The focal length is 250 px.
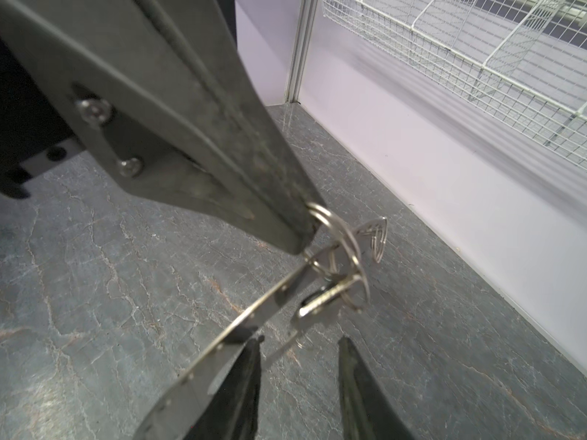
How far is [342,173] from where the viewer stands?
0.62 metres

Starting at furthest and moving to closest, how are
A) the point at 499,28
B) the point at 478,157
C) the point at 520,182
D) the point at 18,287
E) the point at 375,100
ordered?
the point at 375,100, the point at 478,157, the point at 520,182, the point at 499,28, the point at 18,287

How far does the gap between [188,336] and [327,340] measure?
190 millimetres

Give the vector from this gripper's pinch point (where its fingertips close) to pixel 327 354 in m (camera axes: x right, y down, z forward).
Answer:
(0.045, 0.126, 0.250)

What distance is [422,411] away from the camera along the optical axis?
327mm

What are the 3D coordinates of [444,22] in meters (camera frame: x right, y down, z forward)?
(0.278, -0.337, 0.439)

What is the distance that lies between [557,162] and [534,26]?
0.646ft

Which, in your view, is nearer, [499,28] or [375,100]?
[499,28]

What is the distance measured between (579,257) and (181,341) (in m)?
0.62

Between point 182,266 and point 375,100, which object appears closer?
point 182,266

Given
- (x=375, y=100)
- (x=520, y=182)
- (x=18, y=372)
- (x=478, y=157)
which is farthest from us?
(x=375, y=100)

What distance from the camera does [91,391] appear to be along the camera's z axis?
27.6 cm

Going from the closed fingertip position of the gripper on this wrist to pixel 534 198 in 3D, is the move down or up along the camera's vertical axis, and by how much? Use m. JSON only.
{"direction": "up", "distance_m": 0.083}

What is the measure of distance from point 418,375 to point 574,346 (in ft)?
1.03

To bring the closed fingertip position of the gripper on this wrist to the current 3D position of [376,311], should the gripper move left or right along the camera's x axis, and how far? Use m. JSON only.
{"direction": "right", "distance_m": 0.133}

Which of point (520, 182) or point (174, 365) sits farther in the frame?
point (520, 182)

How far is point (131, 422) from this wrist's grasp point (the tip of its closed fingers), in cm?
28.6

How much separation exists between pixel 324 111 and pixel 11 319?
0.75 metres

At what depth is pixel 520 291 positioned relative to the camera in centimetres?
46.7

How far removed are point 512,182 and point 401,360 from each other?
1.178ft

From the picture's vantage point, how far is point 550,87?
1.182 feet

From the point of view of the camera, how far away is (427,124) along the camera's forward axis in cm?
53.0

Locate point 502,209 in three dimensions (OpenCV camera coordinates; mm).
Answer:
(396, -18, 461)

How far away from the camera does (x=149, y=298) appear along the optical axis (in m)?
0.35

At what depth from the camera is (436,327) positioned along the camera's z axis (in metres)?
0.41

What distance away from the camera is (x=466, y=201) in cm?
50.5

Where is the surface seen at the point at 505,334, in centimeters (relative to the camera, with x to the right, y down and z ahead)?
(36.8, 18.4, 42.5)
